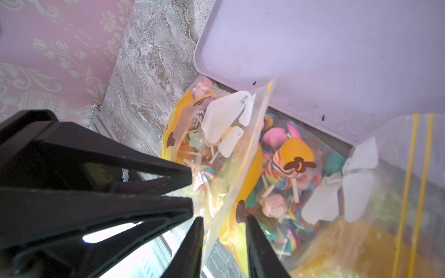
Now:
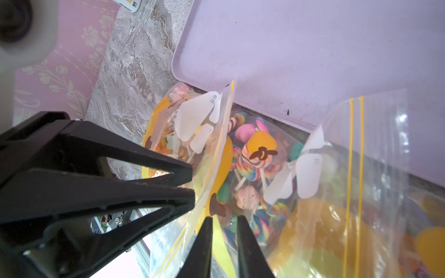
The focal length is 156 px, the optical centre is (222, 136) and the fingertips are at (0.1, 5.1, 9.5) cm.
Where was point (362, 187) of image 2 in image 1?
[421, 216]
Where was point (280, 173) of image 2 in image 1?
[319, 188]
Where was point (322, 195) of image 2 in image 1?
[369, 220]
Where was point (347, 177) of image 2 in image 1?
[401, 202]
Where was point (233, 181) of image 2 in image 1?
[259, 187]
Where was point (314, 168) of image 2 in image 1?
[364, 190]
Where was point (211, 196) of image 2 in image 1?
[237, 203]
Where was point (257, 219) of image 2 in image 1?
[283, 229]
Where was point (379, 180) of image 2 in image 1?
[443, 211]
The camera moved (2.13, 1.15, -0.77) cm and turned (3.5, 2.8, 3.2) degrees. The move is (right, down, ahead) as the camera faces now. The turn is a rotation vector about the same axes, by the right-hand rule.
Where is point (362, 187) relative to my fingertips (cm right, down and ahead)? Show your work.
Same point in image 1: (421, 216)
Lens distortion: small
With the camera's turn undone = (421, 216) rotated by (-3.5, -2.8, -3.2) degrees = (412, 212)
Parallax in x = 412 - 362 = 50 px
Pixels from centre = 412 - 222 = 190 px
Depth = (focal length * move right - pixels from centre * move ahead) / parallax = (156 * 2.13 - 190 * (-0.77)) / 50 = (332.28 - (-146.3)) / 50 = 478.58 / 50 = 9.6 cm
Right of the camera ~ 8.6 cm
Down from the camera ~ 2.9 cm
Offset = (right, down, depth) - fingertips = (8.6, 2.9, 9.6) - (0.1, 5.1, 9.5) = (8.5, -2.2, 0.1) cm
Is that point where the fingertips would close? no
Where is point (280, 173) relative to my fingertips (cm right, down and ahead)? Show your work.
Same point in image 1: (319, 188)
Lens distortion: small
With the camera's turn undone = (319, 188) rotated by (-3.5, -2.8, -3.2) degrees = (314, 192)
Parallax in x = 314 - 280 = 34 px
Pixels from centre = 314 - 222 = 92 px
Depth = (focal length * move right - pixels from centre * move ahead) / parallax = (156 * 2.13 - 92 * (-0.77)) / 34 = (332.28 - (-70.84)) / 34 = 403.12 / 34 = 11.9 cm
Right of the camera ~ 4.4 cm
Down from the camera ~ 2.6 cm
Offset = (right, down, depth) - fingertips = (4.4, 2.6, 11.9) - (0.1, 5.1, 9.5) = (4.3, -2.5, 2.4) cm
Is that point where the fingertips would close? no
